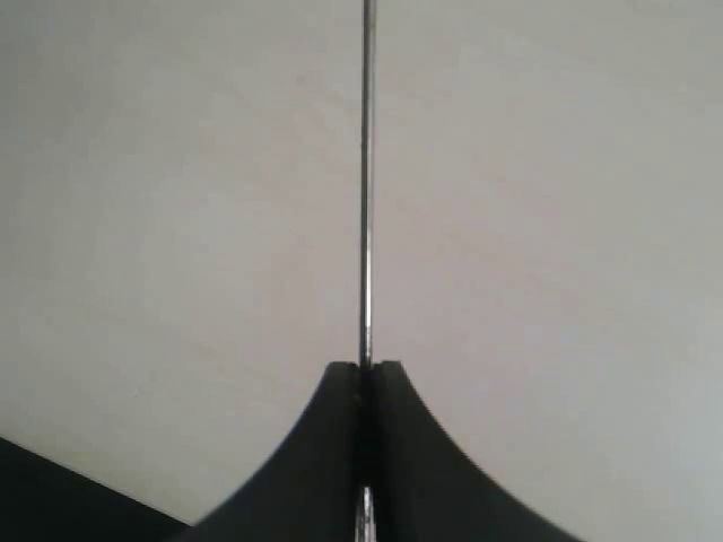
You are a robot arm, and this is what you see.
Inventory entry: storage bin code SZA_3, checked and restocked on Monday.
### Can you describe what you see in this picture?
Two dark gripper fingers are pinched around a thin, shiny metal rod in front of a plain, pale surface, with a dark area in the lower left corner.

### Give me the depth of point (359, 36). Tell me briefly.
The depth at point (359, 36) is 23.4 cm.

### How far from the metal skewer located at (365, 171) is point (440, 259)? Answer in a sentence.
The real-world distance between point (440, 259) and the metal skewer located at (365, 171) is approximately 5.0 cm.

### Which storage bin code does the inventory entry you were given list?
SZA_3

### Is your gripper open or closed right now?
Closed, on a thin rod

